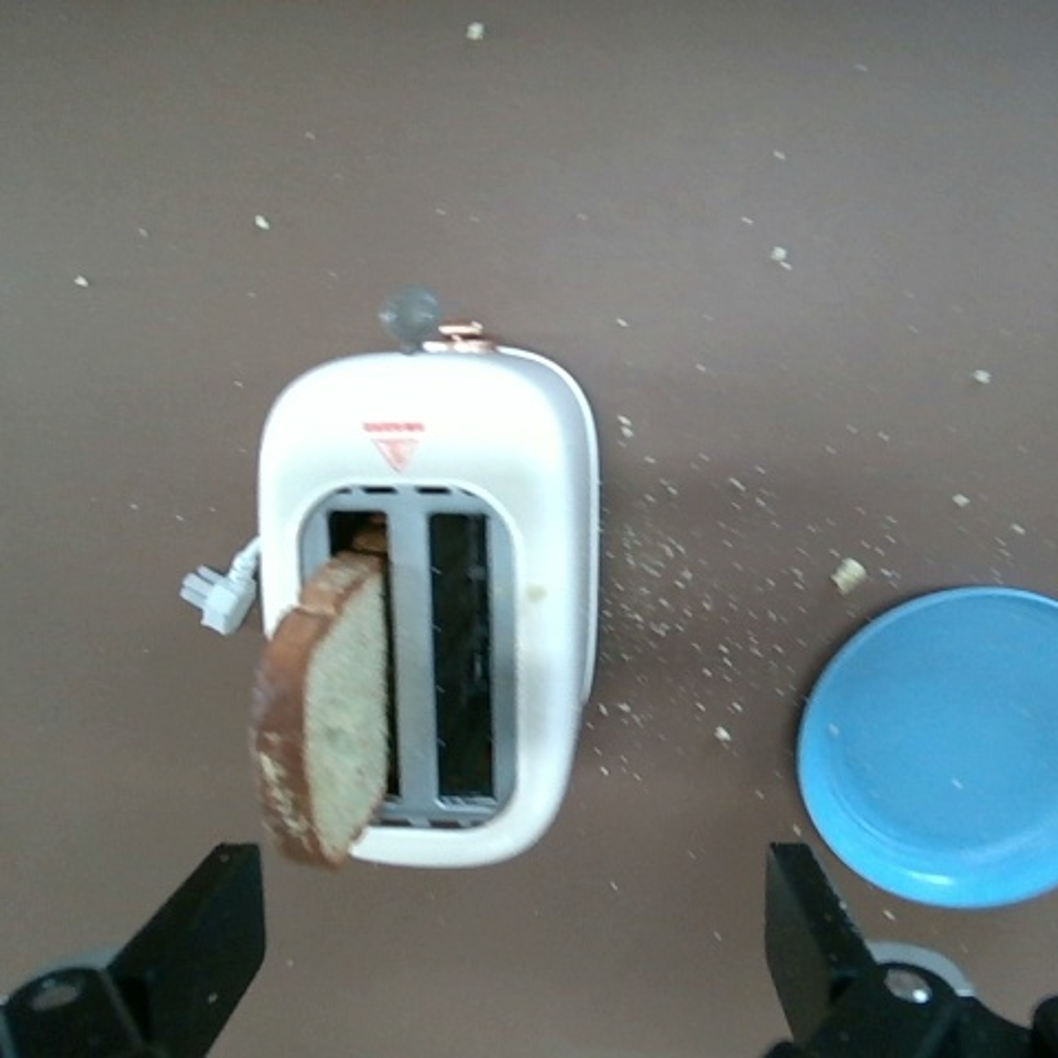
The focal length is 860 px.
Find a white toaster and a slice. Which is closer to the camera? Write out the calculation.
White toaster: at (463, 441), depth ≈ 33.3 cm
Slice: at (322, 682), depth ≈ 30.2 cm
Comparison: 30.2 < 33.3
Closer to the camera: slice
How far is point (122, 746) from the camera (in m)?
0.555
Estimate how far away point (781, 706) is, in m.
0.516
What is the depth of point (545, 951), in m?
0.565
